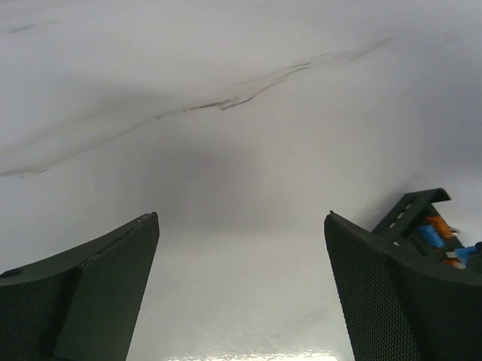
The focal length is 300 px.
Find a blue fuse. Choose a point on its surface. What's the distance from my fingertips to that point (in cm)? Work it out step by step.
Where the fingertips would meet: at (228, 217), depth ≈ 15.0 cm
Blue fuse: at (427, 231), depth ≈ 22.5 cm
Forward = object depth - fingertip depth = 22.5 - 15.0 = 7.5 cm
Right of the fingertips ≈ 15.0 cm
Down from the fingertips ≈ 2.0 cm
Distance = √(forward² + right² + down²) = √(7.5² + 15.0² + 2.0²) = 16.9 cm
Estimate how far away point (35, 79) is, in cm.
19.8
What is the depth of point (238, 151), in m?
0.227
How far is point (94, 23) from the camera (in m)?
0.213
